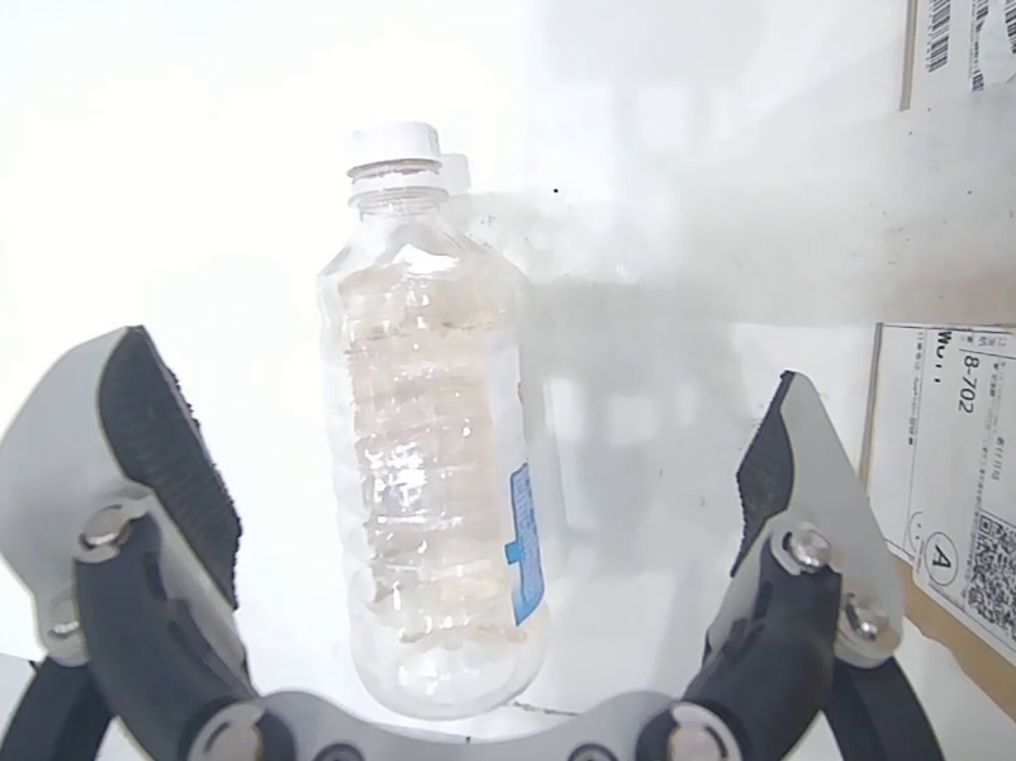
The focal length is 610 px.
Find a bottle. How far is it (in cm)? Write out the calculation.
Location: (419, 307)
Opposite edges: (402, 123), (455, 717)
Size in the image = √((455 - 402)² + (717 - 123)²) = 596 px
Real size ≈ 17.7 cm
Depth = focal length × real size / size in the image = 610 × 17.7 / 596 = 18.1 cm
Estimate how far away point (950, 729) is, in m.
0.229
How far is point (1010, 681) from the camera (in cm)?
13.8
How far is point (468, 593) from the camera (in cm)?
17.9
